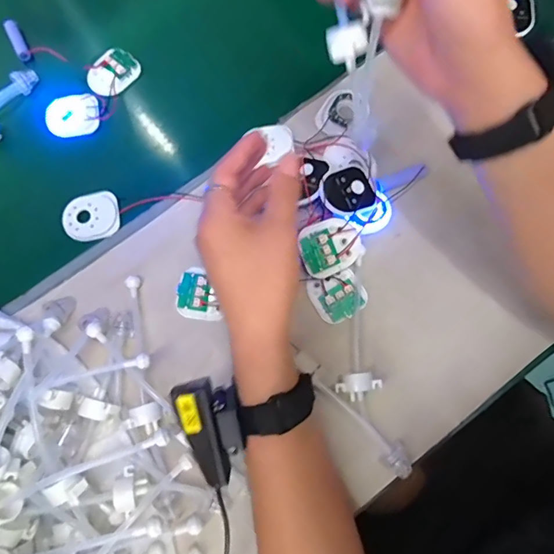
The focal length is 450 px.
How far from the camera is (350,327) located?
420mm

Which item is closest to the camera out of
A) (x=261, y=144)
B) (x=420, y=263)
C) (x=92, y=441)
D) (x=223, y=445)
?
(x=223, y=445)

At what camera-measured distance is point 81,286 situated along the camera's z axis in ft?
1.439

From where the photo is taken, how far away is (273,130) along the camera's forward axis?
0.466m

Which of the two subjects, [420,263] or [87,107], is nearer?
[420,263]

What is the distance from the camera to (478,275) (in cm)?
42.6

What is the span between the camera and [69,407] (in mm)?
385

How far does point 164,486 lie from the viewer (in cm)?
37.3

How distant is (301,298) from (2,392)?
269mm

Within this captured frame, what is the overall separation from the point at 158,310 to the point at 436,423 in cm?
27.4

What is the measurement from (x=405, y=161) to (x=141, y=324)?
12.17 inches

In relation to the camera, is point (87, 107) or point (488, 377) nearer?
point (488, 377)

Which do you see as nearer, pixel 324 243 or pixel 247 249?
pixel 247 249

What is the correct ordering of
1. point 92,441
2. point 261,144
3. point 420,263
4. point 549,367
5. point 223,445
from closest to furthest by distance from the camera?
point 223,445 < point 261,144 < point 92,441 < point 420,263 < point 549,367

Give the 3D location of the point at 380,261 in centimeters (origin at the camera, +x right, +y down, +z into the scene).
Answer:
(10.1, -1.6, 43.7)

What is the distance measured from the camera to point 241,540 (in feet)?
1.232

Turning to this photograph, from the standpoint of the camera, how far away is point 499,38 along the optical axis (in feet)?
0.829

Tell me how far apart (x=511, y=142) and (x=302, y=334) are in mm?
233

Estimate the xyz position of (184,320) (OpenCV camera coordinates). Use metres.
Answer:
(-0.088, 0.041, 0.422)

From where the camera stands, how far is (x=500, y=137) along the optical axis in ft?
0.970

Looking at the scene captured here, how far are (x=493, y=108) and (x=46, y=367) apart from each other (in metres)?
0.410

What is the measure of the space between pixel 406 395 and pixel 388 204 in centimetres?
18.3

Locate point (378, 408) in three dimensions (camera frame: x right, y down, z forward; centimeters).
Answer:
(8.9, 11.6, 39.4)
